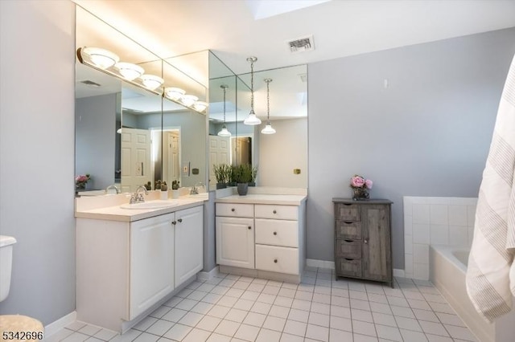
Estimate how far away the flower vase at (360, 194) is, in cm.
250.6
